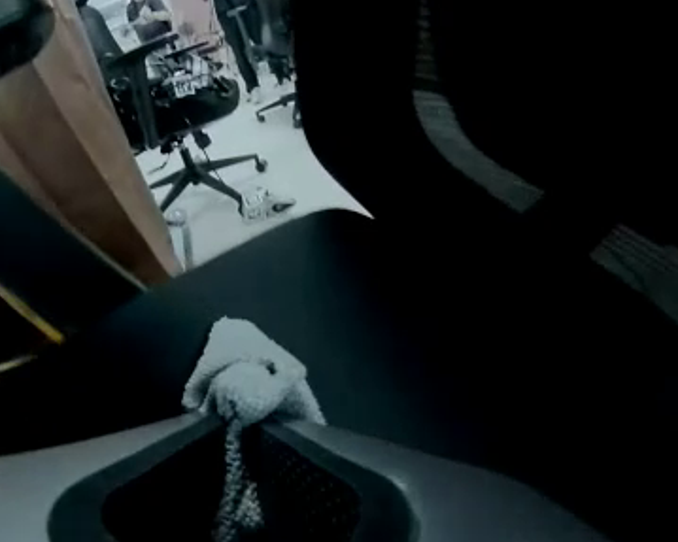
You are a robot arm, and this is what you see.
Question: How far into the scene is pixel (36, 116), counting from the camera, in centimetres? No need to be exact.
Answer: 23

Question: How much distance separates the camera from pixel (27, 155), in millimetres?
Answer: 254

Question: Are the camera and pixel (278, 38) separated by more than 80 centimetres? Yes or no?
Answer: yes

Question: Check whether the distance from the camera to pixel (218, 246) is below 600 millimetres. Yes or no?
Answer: no

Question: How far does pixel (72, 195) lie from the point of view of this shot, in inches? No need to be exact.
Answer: 13

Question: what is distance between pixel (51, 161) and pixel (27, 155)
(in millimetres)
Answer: 46

